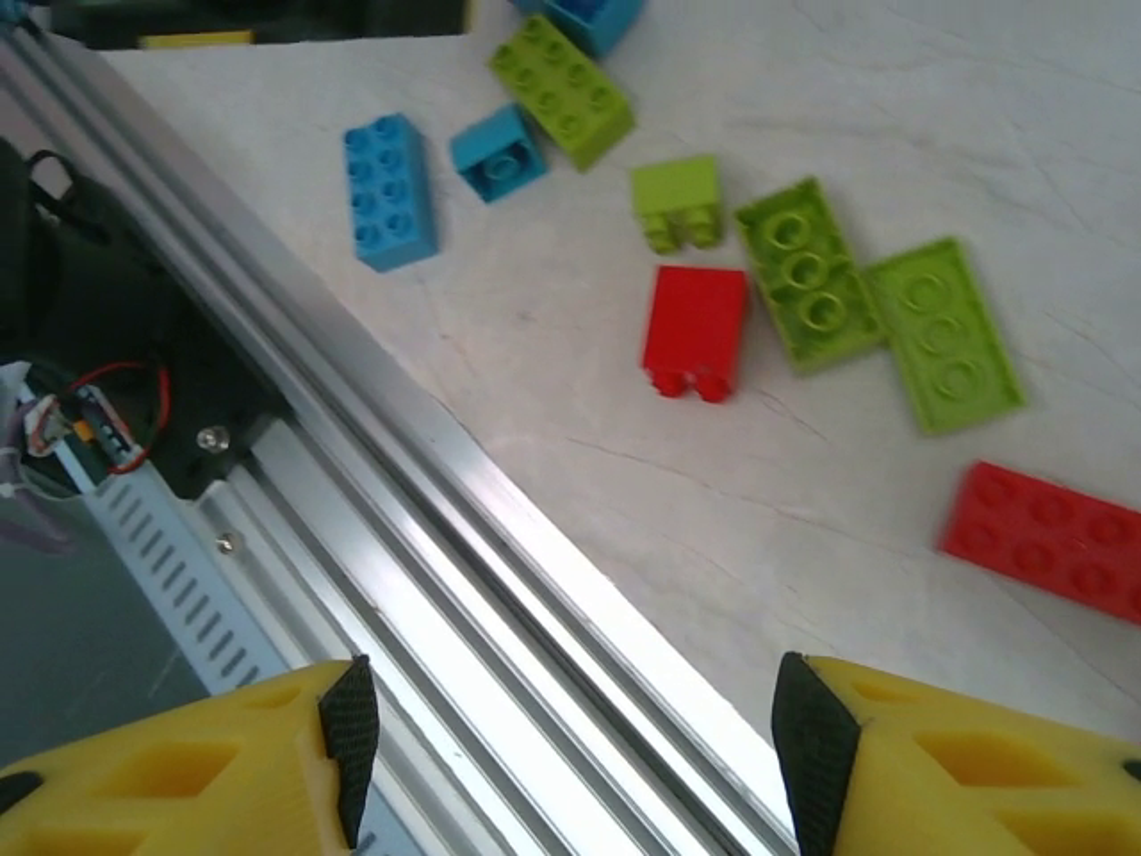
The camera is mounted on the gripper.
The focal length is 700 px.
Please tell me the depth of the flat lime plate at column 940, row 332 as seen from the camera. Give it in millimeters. 239 mm
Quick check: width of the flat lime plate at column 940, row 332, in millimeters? 33 mm
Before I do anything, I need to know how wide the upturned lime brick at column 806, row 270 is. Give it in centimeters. 3.2 cm
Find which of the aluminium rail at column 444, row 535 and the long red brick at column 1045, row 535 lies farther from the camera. the aluminium rail
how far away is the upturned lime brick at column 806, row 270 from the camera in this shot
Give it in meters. 0.248 m
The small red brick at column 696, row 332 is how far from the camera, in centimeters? 24.3 cm
